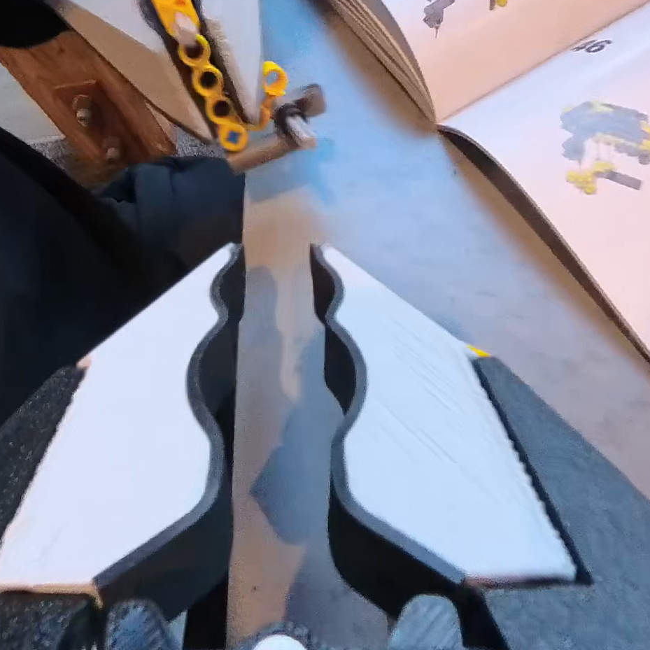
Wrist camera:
distance camera the point at (x=354, y=89)
Answer: 20cm
distance camera the point at (x=124, y=497)
Answer: 7cm
distance camera the point at (x=61, y=490)
Answer: 7cm
distance camera the point at (x=462, y=399)
Answer: 9cm
